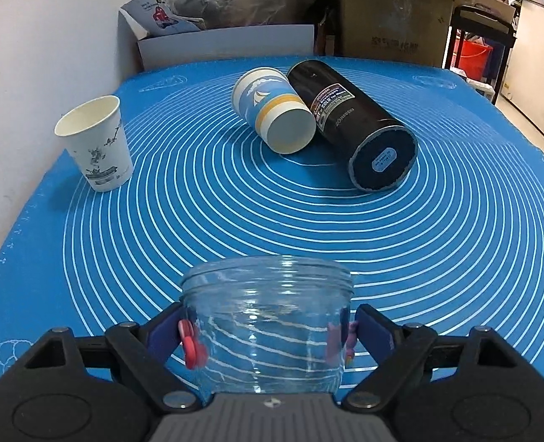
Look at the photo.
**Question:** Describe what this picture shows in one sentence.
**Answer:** A black gripper holds a clear container over a blue surface with curved white lines, with a white cup standing to the left and two more cup-like items lying on their sides behind.

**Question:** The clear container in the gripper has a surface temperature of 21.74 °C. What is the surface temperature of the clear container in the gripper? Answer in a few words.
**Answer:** 21.74 °C

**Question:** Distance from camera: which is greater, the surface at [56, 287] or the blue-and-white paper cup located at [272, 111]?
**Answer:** Farther: the blue-and-white paper cup located at [272, 111]

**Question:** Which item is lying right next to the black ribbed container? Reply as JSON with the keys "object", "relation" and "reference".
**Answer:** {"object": "white cup with blue and orange bands", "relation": "next to", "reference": "black ribbed container"}

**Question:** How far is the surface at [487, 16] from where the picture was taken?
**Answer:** That's 19.7 in.

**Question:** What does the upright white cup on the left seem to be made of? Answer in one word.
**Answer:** Paper

